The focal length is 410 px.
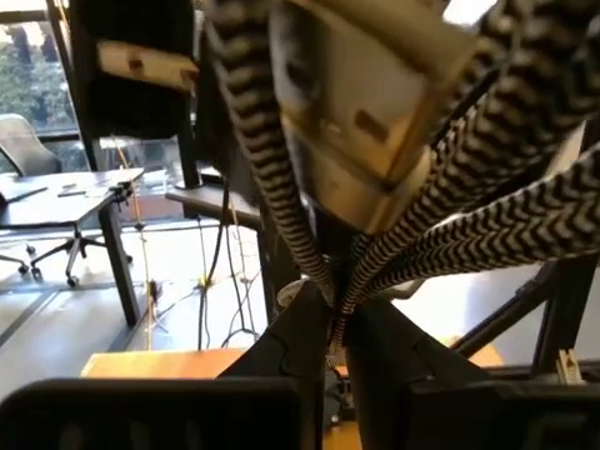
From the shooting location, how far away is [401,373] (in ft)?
0.201

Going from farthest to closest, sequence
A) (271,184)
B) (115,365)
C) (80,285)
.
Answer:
1. (80,285)
2. (115,365)
3. (271,184)

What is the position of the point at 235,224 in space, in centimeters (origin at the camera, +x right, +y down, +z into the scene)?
(-16.3, -0.1, 101.9)

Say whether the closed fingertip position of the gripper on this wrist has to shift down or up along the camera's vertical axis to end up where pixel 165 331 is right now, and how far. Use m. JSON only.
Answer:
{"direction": "down", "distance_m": 0.551}

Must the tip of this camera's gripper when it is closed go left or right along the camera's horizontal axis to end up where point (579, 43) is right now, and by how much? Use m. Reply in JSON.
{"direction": "right", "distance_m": 0.021}

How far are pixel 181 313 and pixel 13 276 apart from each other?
1.519 metres

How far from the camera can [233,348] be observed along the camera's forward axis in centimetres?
75.6

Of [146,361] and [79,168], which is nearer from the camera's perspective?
[146,361]

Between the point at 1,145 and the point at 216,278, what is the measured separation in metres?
1.570

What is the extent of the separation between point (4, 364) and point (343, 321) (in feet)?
8.355

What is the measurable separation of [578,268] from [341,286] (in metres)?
0.529

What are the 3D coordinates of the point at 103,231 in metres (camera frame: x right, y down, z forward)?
(-1.007, 0.036, 2.041)

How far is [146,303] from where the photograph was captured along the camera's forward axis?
242.0cm

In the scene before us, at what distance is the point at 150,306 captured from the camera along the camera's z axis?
7.755 feet

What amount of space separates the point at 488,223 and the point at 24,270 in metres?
3.543

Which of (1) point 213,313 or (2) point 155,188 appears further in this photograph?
(2) point 155,188

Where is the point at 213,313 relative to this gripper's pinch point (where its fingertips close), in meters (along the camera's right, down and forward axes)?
(-0.506, 0.483, 2.186)

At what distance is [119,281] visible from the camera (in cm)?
215.7

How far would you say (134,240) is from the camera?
2963 millimetres

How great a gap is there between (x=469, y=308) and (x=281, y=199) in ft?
7.824

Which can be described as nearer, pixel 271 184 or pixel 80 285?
pixel 271 184

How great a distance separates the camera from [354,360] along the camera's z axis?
8.5 cm

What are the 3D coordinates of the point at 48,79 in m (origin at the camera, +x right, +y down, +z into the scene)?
(-1.911, -1.103, 3.018)

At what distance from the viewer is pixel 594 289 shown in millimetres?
2261

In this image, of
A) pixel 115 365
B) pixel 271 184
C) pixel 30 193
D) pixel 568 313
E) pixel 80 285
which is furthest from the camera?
pixel 80 285

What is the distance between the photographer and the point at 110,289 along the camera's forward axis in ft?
8.661

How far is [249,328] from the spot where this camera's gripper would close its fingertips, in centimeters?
208.9
